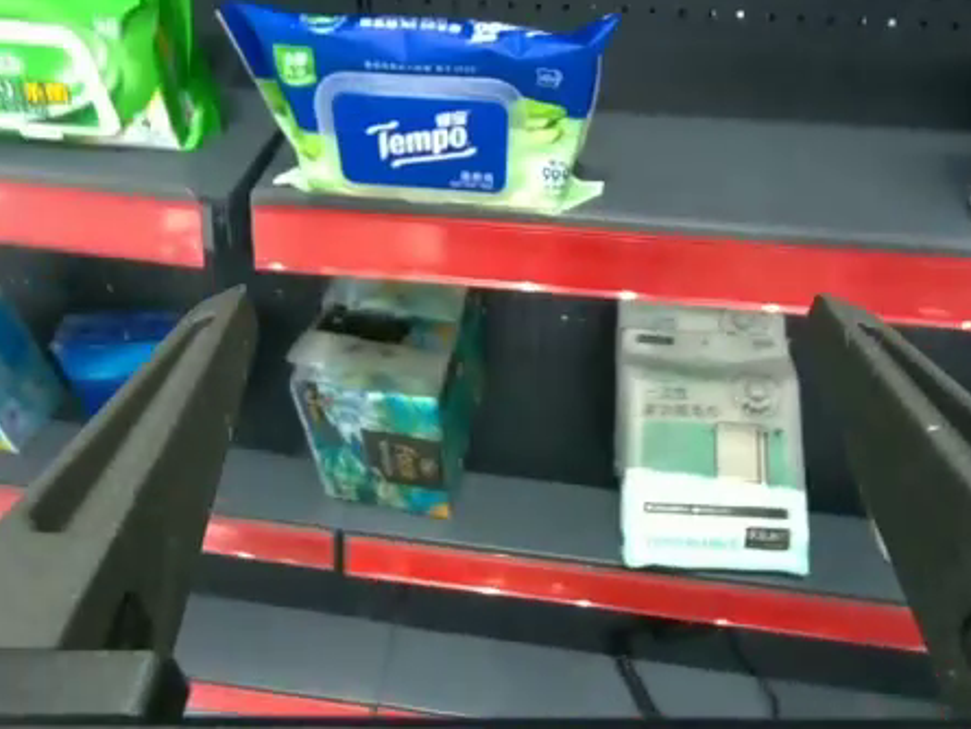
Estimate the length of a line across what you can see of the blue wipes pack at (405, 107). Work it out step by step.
Physical span ≈ 17.9 cm
Edges: (267, 102), (592, 115)
Apparent span = sqrt((592 - 267)^2 + (115 - 102)^2) = 325 px
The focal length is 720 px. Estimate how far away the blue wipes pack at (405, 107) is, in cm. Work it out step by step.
Distance from the camera = focal length * physical span / apparent span = 720 * 17.9 / 325 = 39.7 cm
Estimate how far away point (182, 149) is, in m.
0.466
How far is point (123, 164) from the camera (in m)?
0.452
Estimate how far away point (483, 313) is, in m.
0.776
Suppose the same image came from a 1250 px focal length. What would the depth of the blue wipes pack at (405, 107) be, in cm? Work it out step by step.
Distance from the camera = focal length * physical span / apparent span = 1250 * 17.9 / 325 = 68.8 cm
